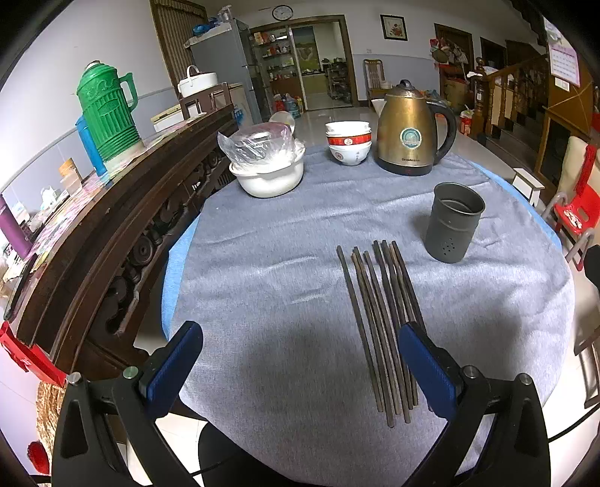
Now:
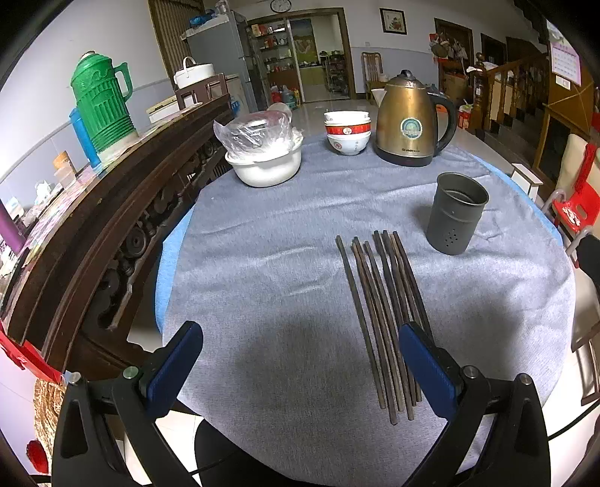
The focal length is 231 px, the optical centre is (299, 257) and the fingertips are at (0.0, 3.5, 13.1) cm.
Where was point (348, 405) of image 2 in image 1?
[347, 409]
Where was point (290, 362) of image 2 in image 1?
[291, 367]
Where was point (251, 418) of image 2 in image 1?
[254, 420]
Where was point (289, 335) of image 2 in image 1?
[291, 341]
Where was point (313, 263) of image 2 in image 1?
[315, 273]
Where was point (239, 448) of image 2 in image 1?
[241, 449]
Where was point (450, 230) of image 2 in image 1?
[447, 239]
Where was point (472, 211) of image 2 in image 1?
[468, 220]
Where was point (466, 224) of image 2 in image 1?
[462, 233]
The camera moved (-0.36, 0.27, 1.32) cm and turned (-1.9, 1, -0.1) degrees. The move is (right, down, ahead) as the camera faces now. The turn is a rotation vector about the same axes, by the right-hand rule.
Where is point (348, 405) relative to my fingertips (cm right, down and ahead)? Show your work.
In image 1: (347, 409)
Lens distortion: too large to triangulate
Depth ~ 20.1 cm
Right of the camera ~ 5.2 cm
Down from the camera ~ 15.6 cm
Offset = (right, down, depth) - fingertips = (5.2, 15.6, 20.1) - (0.0, 3.5, 13.1) = (5.2, 12.1, 7.0) cm
Between the fingers? no
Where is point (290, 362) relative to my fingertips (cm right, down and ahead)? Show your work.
In image 1: (291, 367)
Lens distortion: small
With the camera's turn undone = (291, 367) rotated by (1.9, -1, 0.1) degrees = (287, 358)
Parallax in y = 358 - 362 = -4 px, too small to triangulate
Depth ~ 24.5 cm
Right of the camera ~ -1.0 cm
Down from the camera ~ 12.1 cm
Offset = (right, down, depth) - fingertips = (-1.0, 12.1, 24.5) - (0.0, 3.5, 13.1) = (-1.0, 8.6, 11.4) cm
Between the fingers? no
